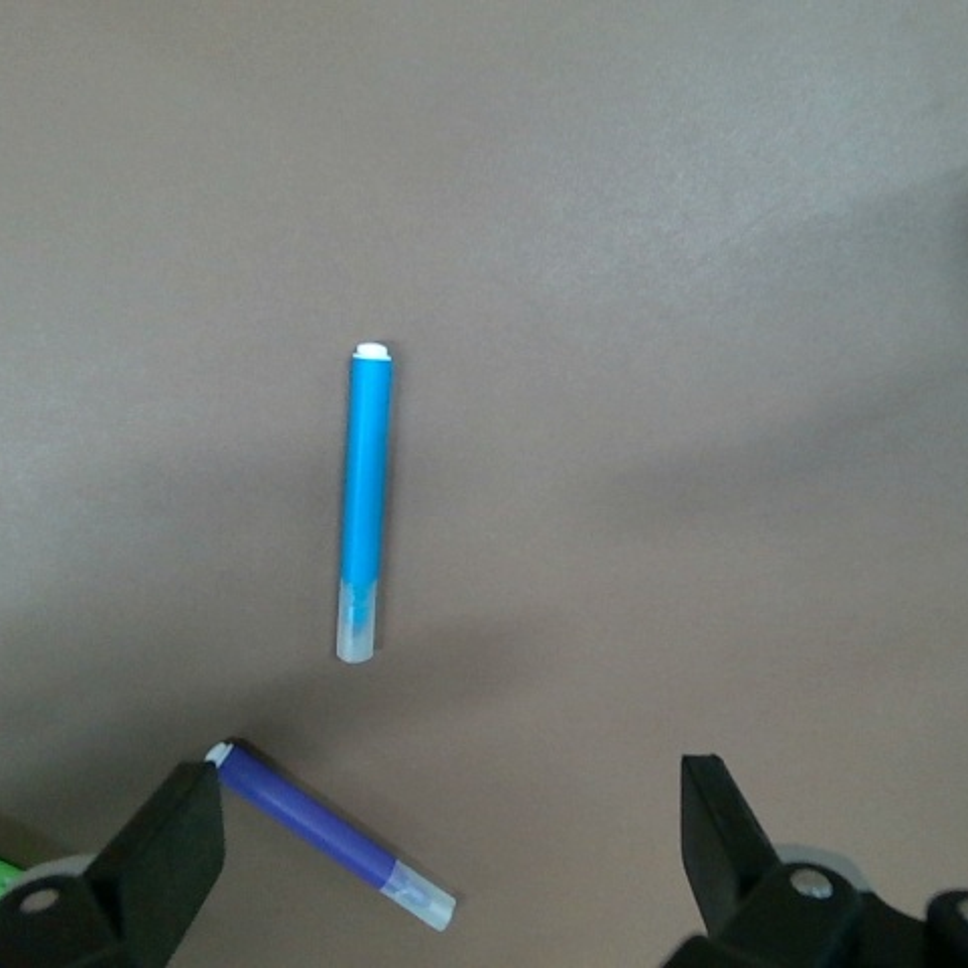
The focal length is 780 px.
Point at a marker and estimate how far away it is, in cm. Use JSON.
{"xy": [245, 775], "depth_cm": 33.3}
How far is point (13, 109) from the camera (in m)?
0.295
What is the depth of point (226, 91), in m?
0.299
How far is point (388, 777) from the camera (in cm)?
35.0
